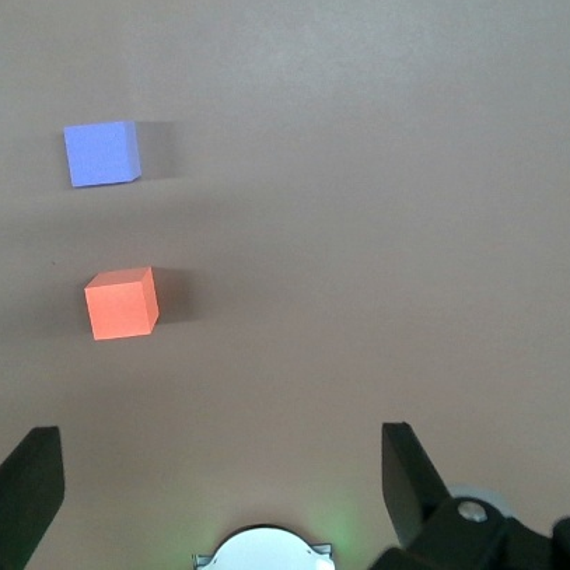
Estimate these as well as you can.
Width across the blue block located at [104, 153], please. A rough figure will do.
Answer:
7 cm
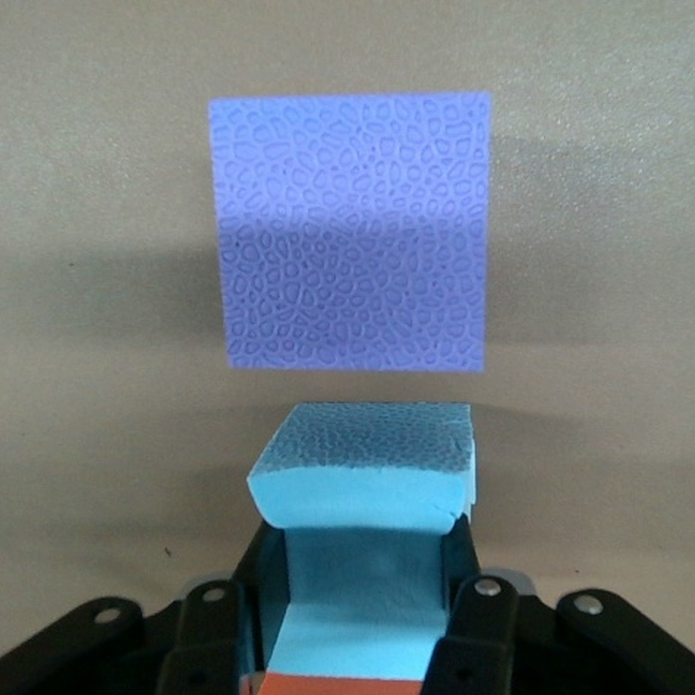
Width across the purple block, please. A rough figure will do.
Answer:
8 cm
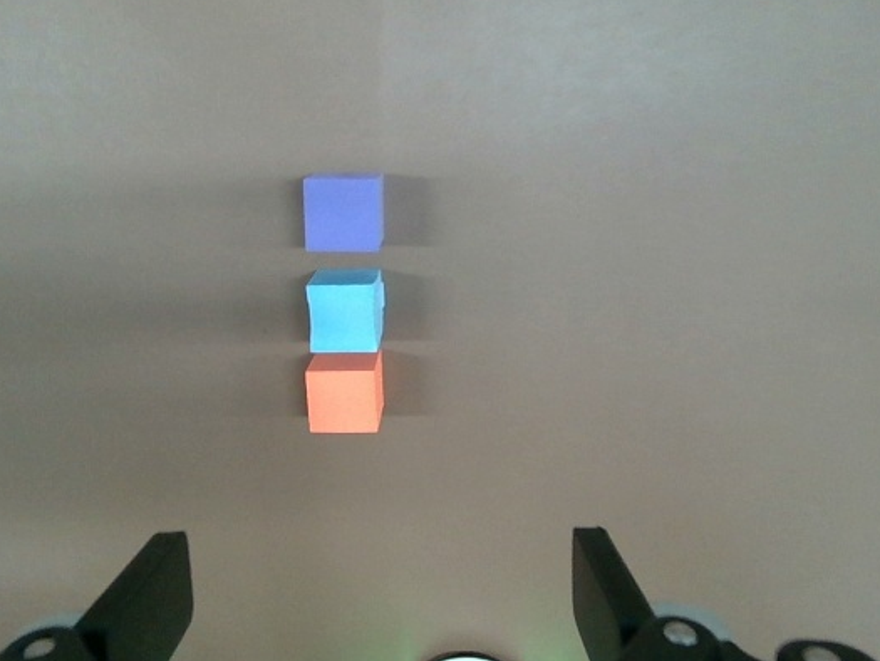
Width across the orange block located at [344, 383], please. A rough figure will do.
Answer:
7 cm
